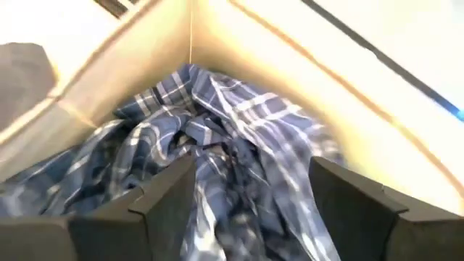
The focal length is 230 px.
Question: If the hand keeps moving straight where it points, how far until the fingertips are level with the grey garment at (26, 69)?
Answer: around 0.209 m

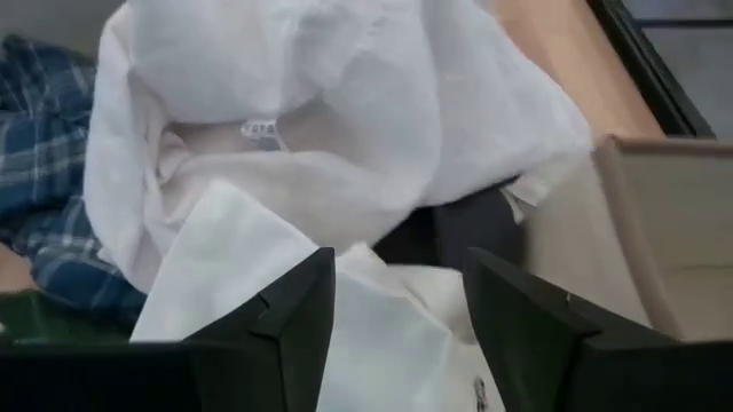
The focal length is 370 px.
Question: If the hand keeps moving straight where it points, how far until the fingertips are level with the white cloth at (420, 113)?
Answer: around 0.074 m

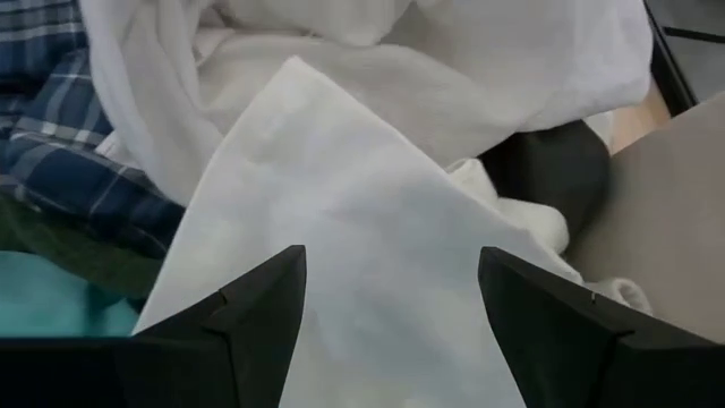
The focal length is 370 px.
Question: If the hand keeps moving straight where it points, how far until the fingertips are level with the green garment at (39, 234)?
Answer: around 0.026 m

